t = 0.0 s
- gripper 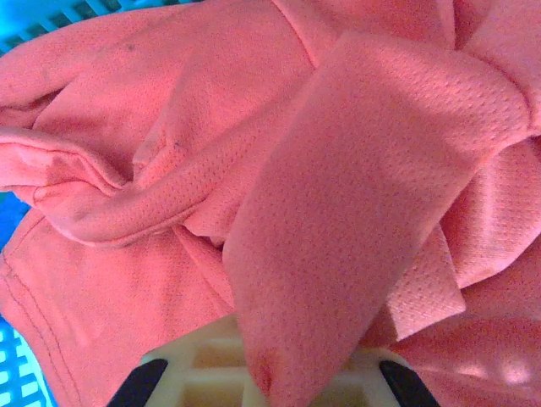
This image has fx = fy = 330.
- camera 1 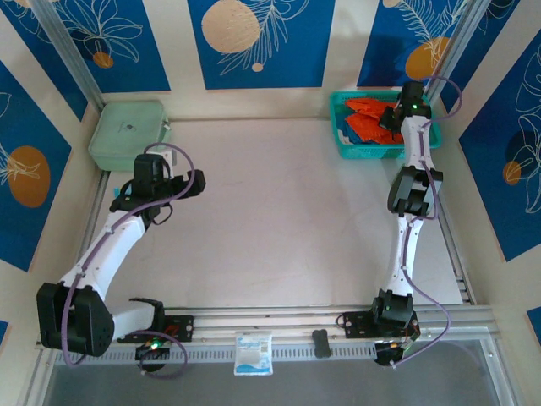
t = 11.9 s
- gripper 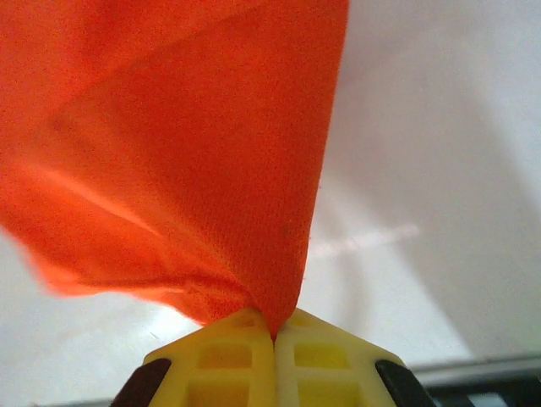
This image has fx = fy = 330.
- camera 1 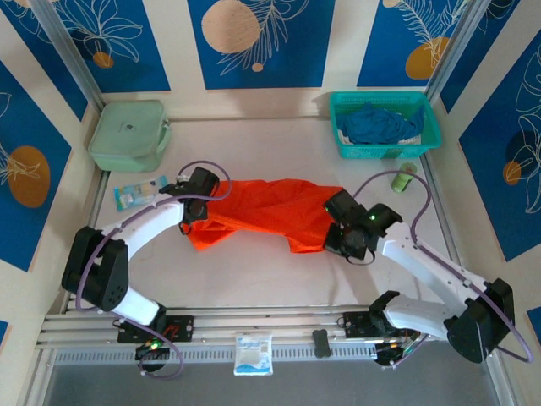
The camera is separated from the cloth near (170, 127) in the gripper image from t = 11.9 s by 17.3 centimeters.
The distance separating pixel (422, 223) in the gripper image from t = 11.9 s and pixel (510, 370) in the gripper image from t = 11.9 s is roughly 11.1 centimeters.
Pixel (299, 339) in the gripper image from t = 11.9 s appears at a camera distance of 7.2 centimeters.
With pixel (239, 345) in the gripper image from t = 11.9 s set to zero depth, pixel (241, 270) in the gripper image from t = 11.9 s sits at 2.6 centimeters.
